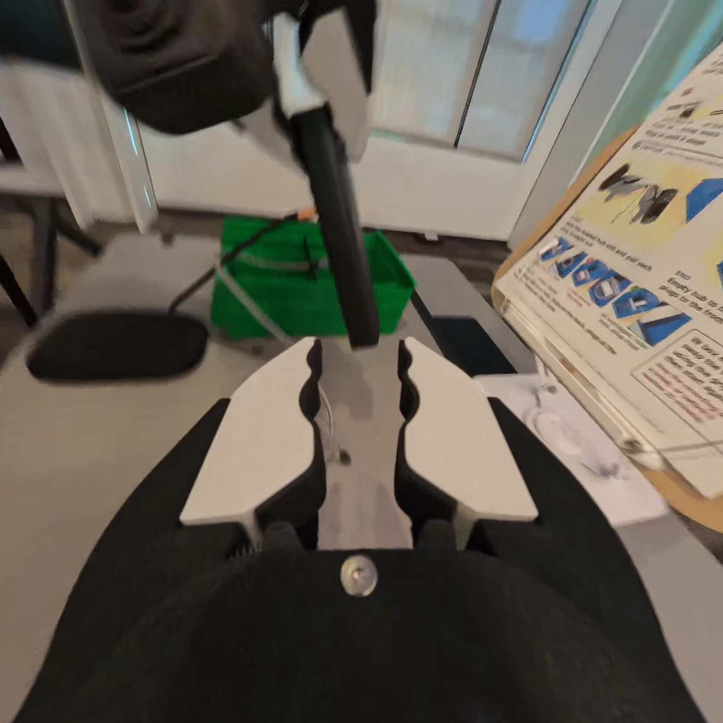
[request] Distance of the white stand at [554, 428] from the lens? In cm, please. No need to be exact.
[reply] 42 centimetres or so.
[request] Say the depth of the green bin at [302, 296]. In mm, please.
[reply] Close to 431 millimetres.
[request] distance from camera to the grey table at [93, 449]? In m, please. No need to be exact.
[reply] 0.31 metres or so.
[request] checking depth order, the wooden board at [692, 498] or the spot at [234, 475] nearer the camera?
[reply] I'd say the spot at [234, 475].
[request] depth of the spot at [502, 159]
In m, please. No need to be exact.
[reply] 2.81 metres.
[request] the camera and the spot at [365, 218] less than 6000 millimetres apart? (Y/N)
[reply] Y.
